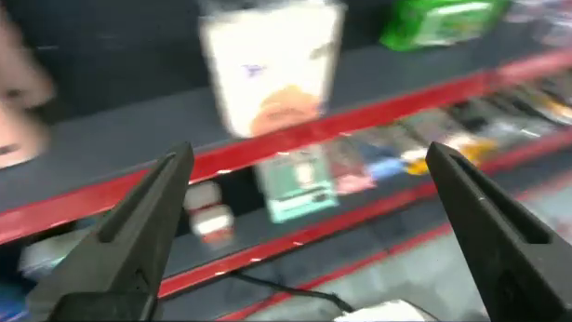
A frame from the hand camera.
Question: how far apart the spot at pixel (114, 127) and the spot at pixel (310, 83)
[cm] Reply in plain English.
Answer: It comes to 30.2cm.

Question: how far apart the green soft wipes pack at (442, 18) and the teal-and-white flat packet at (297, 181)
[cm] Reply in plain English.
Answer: It comes to 46.6cm.

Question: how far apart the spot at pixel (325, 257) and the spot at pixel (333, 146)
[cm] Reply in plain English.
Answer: It comes to 46.2cm.

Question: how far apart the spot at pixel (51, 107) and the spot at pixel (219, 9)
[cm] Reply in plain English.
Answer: It comes to 34.2cm.

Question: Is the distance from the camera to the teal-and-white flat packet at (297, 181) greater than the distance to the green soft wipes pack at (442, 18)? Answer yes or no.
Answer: Yes

